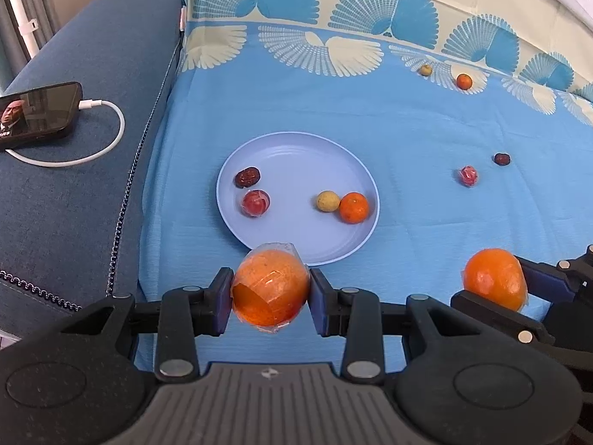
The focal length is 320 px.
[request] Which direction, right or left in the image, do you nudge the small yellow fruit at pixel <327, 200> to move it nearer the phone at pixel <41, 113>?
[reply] left
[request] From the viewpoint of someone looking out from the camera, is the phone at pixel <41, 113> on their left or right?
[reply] left
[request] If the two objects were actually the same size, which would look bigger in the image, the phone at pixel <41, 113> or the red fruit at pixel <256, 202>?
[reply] the phone
